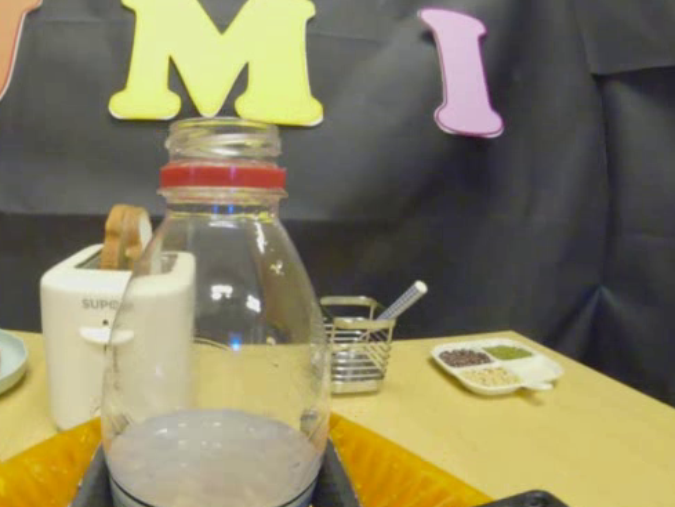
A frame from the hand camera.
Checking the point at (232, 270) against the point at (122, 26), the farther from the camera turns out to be the point at (122, 26).
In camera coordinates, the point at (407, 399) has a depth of 47.3 centimeters.
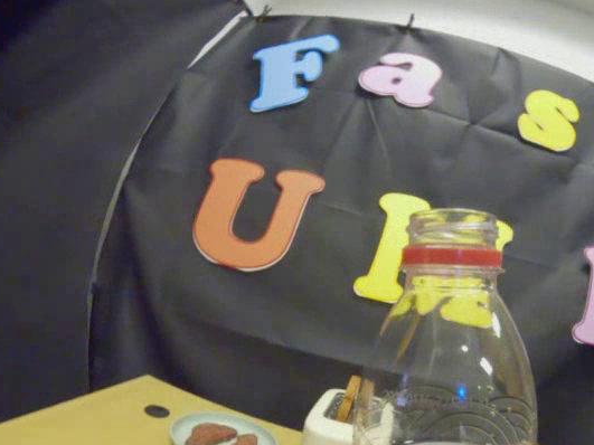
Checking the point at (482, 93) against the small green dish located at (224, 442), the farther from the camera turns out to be the point at (482, 93).
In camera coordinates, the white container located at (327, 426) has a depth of 44.6 centimeters.
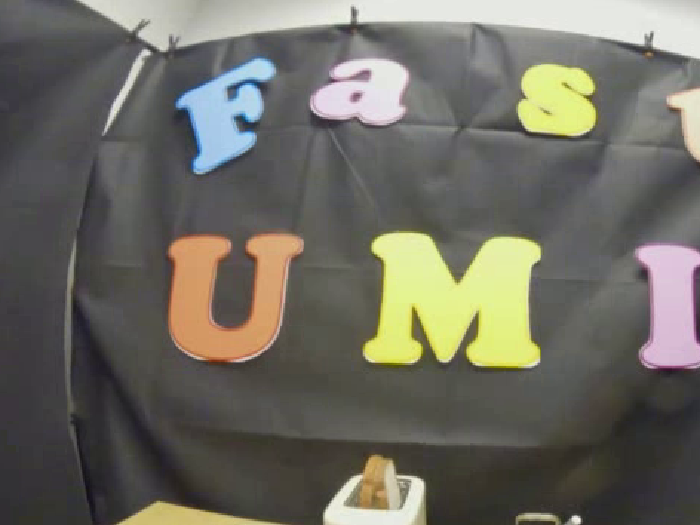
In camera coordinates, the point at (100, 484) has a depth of 97.5 centimeters.
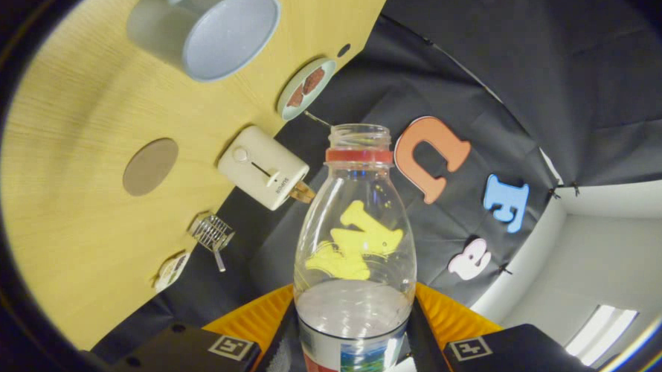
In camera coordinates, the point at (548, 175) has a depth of 100.7 centimeters.
